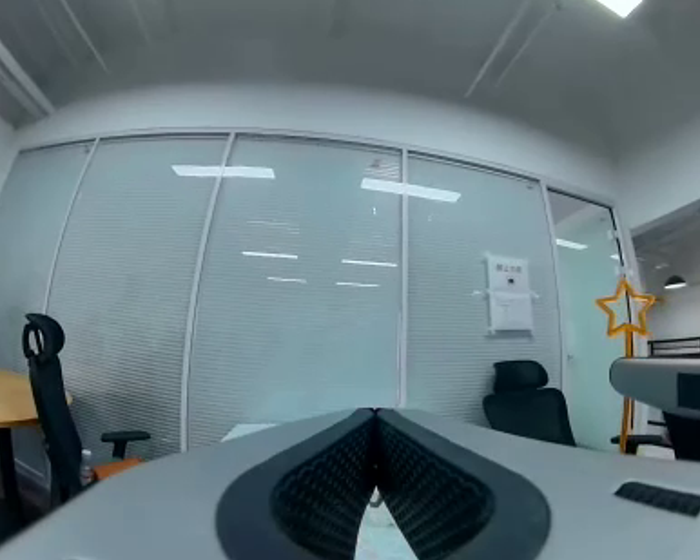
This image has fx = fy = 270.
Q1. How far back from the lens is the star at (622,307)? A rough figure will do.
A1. around 1.7 m

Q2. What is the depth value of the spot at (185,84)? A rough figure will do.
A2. around 1.6 m

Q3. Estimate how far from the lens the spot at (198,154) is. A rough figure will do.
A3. around 1.5 m

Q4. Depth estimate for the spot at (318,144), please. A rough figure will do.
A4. around 1.6 m

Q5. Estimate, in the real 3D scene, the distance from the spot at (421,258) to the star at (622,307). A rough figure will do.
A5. around 2.0 m

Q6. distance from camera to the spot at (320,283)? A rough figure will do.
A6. around 1.4 m

